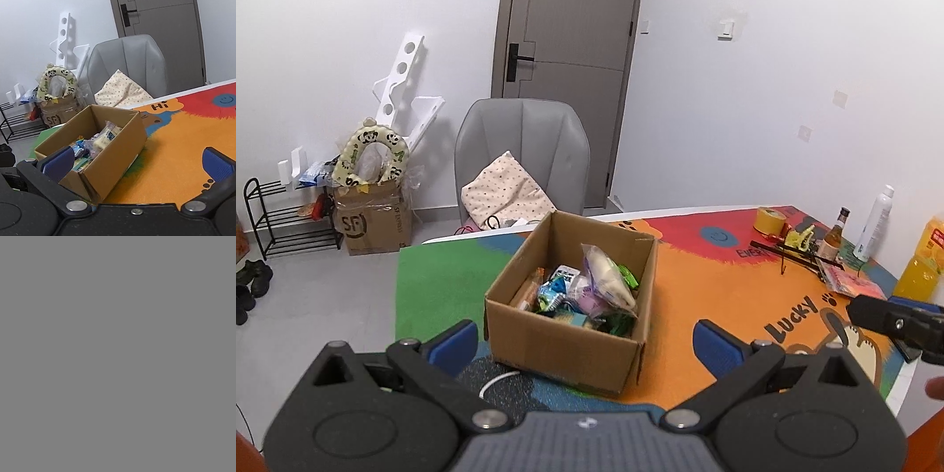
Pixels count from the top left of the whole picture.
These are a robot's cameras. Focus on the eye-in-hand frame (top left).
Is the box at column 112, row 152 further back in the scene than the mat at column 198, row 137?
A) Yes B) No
B) No
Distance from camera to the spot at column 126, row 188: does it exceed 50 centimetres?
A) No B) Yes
A) No
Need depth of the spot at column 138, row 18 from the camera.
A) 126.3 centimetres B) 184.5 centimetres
B) 184.5 centimetres
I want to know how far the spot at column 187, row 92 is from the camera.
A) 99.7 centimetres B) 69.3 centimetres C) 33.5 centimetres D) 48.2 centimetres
B) 69.3 centimetres
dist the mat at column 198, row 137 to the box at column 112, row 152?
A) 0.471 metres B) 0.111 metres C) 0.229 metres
C) 0.229 metres
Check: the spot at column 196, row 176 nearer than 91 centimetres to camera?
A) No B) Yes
B) Yes
